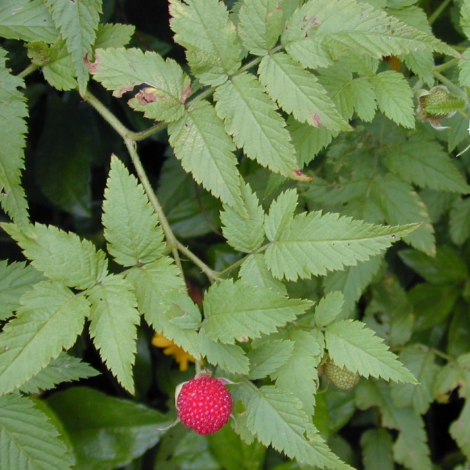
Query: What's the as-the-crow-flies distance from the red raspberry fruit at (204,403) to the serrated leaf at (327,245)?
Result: 0.070 m
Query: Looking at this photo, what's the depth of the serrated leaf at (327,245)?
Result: 0.269 m
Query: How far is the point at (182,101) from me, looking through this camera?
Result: 0.273 m
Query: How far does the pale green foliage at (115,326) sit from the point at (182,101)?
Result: 0.085 m
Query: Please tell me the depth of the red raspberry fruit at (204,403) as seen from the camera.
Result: 0.260 m
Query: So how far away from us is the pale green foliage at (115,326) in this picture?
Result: 0.255 m
